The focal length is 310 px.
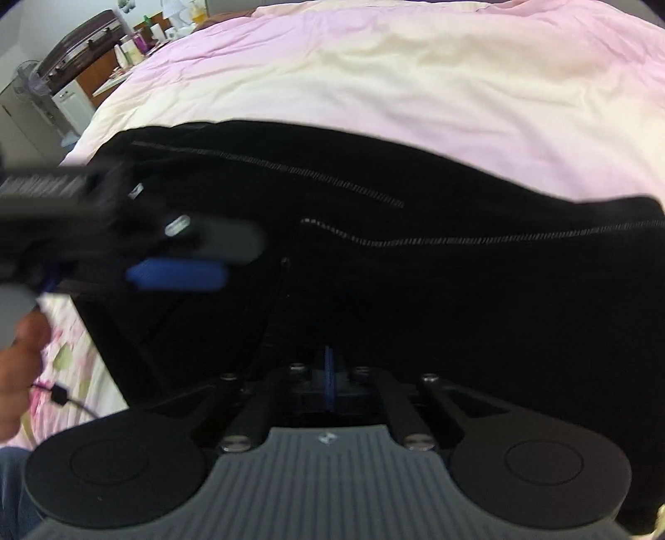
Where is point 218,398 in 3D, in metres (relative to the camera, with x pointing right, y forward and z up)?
(-0.030, 0.075, -0.032)

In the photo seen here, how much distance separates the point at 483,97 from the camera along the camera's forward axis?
0.264 m

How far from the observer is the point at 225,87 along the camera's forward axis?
0.389 m

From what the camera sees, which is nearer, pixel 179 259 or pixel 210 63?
pixel 179 259

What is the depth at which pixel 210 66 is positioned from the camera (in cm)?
44.7

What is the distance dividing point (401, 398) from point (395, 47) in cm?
41.8

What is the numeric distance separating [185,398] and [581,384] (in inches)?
7.36

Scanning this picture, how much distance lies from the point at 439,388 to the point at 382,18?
0.524 metres

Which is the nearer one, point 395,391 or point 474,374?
point 395,391

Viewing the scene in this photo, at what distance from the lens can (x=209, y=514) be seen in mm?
37

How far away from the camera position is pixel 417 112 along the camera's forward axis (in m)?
0.276

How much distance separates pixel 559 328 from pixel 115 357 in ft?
0.918

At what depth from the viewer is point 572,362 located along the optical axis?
0.130 m

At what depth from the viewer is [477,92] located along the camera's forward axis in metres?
0.269

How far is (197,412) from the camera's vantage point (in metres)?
0.067

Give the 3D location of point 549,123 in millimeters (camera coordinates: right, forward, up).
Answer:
(233, 239, 167)

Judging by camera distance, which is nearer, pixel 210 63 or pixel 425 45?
pixel 425 45
